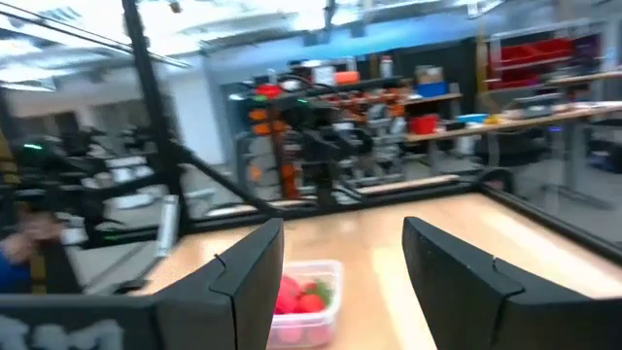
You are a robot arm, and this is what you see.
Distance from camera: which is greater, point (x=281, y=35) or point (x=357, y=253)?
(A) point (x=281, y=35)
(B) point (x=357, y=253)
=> A
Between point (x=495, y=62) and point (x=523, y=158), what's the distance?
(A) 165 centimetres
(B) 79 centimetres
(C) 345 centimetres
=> A
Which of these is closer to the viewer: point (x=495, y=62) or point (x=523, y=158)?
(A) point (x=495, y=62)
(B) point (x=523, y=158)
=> B
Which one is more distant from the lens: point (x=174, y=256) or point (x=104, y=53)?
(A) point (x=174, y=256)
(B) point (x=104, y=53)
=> B
